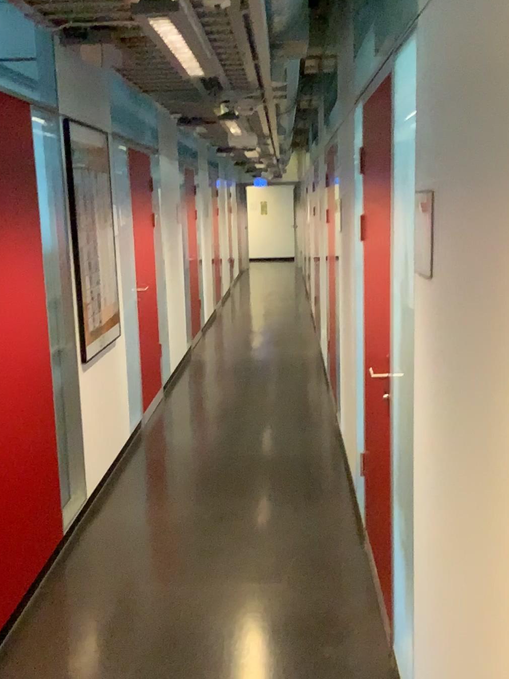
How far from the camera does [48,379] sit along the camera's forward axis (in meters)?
3.69

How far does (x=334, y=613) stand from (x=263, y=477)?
163 centimetres

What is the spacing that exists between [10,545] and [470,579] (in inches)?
84.3

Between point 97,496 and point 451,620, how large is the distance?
319 cm

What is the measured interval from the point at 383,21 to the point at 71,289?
2087mm

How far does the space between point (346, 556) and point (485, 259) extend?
2.69 m

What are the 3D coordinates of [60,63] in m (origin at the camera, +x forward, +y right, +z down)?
(4.19, -1.01, -1.44)

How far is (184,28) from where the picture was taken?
2.87 metres

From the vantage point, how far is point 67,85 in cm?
426

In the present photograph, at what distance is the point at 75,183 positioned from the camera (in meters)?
4.33

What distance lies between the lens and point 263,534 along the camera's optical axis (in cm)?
407

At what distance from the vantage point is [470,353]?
5.07ft

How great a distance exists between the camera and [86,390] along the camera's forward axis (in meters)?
4.53

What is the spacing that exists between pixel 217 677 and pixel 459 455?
1.64 metres

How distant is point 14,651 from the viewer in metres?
3.09

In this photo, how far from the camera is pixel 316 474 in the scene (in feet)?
16.1

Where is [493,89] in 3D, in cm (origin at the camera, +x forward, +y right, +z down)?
(131, 40, -42)

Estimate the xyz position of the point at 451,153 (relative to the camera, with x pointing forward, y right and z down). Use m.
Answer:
(1.65, 0.41, -0.39)
